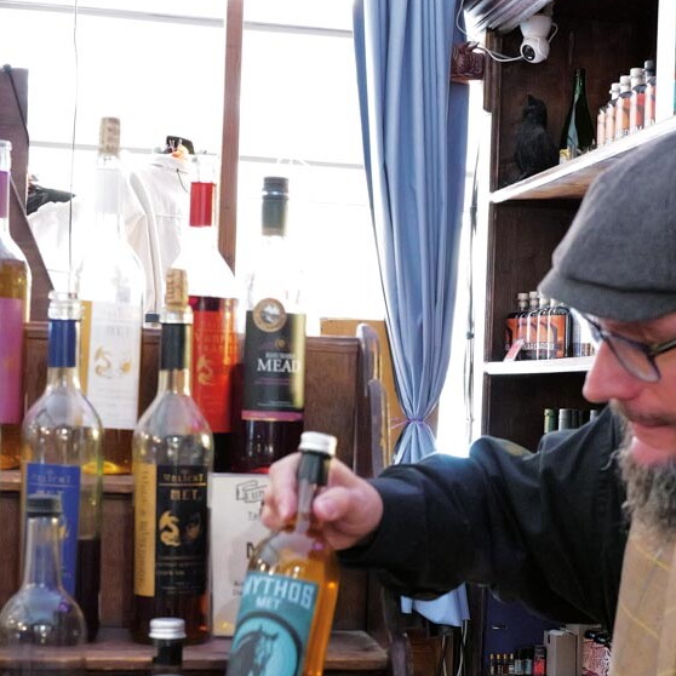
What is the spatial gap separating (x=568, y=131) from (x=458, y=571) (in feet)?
8.85

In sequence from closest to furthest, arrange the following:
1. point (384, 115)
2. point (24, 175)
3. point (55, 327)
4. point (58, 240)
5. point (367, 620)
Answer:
point (55, 327) → point (367, 620) → point (24, 175) → point (58, 240) → point (384, 115)

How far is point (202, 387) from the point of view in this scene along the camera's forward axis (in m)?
1.64

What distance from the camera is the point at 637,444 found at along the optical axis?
53.8 inches

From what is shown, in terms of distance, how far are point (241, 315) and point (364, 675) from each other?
0.50 m

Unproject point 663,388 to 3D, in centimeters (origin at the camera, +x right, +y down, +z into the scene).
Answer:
(28, 4, 127)

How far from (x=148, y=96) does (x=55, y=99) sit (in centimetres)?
34

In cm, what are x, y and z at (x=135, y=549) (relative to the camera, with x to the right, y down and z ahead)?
(-22, 23, 163)

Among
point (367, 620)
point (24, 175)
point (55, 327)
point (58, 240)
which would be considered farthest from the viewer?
point (58, 240)

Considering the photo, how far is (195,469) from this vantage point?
1571 mm

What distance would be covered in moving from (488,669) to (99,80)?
297 centimetres

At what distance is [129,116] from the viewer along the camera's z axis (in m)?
5.77

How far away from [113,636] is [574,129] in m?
2.74

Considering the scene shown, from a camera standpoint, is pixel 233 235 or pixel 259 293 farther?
pixel 233 235

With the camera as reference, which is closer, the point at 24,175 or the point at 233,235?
the point at 24,175

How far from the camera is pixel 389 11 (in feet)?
16.3

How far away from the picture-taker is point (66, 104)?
18.9 ft

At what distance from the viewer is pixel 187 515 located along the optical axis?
1565 millimetres

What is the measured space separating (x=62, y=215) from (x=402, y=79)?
1.54m

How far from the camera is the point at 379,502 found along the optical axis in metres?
1.52

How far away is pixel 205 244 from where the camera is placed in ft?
5.70

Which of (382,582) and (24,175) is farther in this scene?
(24,175)

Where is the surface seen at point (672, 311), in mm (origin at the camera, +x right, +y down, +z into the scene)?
(274, -22, 1207)
